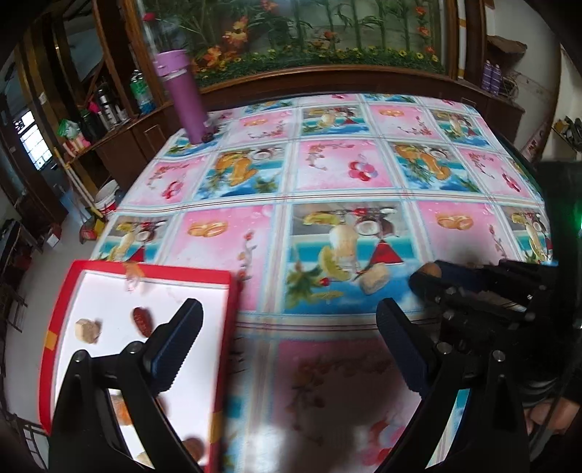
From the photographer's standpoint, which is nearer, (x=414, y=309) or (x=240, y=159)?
(x=414, y=309)

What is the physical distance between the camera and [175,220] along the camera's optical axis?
10.67 inches

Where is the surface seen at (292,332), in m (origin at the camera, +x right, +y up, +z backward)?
(0.003, -0.073, -0.165)

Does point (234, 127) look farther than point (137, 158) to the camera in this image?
No

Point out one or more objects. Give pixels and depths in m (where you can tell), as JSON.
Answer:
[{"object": "pale fruit", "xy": [375, 282], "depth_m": 0.179}, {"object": "purple flask", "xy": [181, 98], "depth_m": 0.335}, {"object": "dark red date", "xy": [142, 321], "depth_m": 0.165}, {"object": "red-rimmed tray", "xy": [153, 271], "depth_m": 0.190}, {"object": "pale chunk", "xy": [87, 330]}]

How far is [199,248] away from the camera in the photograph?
0.234 metres

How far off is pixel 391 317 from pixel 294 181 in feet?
0.720

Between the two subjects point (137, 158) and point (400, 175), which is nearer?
point (400, 175)

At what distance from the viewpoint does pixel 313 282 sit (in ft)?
0.622

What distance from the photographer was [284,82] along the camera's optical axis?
0.942m

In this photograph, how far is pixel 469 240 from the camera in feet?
0.603

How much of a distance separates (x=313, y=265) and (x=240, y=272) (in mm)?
69

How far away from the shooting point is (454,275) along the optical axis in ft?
0.470

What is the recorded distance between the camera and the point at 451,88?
796 millimetres

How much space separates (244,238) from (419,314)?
0.604 feet

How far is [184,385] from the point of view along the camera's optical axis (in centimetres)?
13.9

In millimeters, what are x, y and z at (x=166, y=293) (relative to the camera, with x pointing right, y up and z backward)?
(-122, -53, -196)

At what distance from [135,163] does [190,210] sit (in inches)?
52.83
